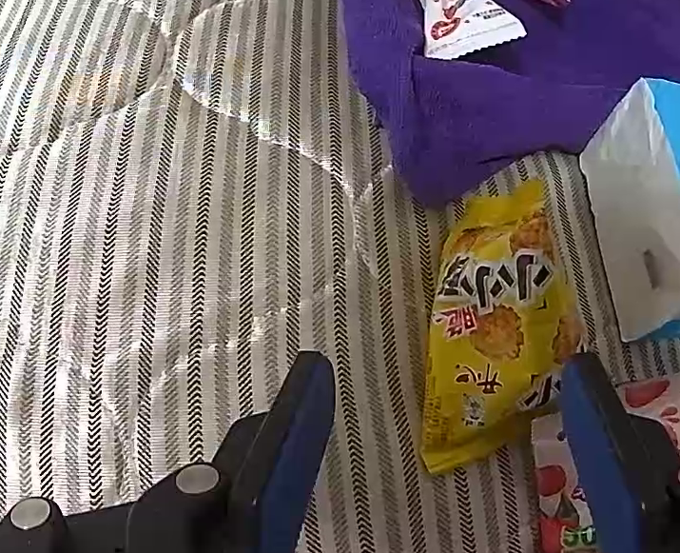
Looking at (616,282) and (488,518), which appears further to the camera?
(616,282)

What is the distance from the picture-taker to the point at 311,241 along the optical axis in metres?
0.201

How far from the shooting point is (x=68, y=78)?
8.14 inches

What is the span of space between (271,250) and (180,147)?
0.053m

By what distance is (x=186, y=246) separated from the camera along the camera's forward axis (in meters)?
0.192

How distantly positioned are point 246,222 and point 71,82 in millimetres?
95

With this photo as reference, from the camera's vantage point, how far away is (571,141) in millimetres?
221

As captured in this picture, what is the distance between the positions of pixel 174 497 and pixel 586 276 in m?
0.187

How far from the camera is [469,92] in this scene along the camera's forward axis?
192 mm

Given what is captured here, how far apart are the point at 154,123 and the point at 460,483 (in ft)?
0.542

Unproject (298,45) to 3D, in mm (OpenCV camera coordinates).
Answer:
(-20, -96, 233)

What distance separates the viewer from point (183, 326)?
18.1 cm

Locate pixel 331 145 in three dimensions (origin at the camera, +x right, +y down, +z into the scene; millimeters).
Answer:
(-4, -49, 218)

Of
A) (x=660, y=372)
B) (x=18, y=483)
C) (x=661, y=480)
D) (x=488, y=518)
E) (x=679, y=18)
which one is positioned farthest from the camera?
(x=679, y=18)

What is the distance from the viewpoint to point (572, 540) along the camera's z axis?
163mm

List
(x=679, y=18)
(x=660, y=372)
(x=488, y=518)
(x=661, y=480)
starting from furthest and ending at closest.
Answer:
1. (x=679, y=18)
2. (x=660, y=372)
3. (x=488, y=518)
4. (x=661, y=480)

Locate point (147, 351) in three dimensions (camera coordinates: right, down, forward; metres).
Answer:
(-0.061, 0.024, 0.176)

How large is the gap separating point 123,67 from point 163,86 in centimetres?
2.0

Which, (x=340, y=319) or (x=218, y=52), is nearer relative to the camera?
(x=340, y=319)

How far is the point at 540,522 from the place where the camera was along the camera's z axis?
0.174 metres

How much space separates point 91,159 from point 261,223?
0.222 ft

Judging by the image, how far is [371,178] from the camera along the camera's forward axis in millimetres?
215

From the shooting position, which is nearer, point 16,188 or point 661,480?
point 661,480
